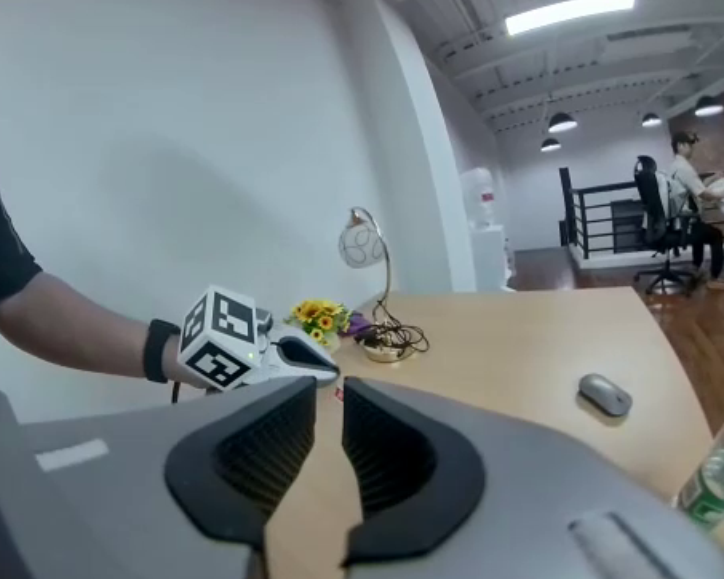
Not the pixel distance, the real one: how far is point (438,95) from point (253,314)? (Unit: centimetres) Around 330.9 cm
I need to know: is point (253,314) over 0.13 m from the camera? Yep
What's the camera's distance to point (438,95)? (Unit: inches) Around 92.1 in
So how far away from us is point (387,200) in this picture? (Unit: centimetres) Around 126.0 cm
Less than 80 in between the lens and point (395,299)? Yep
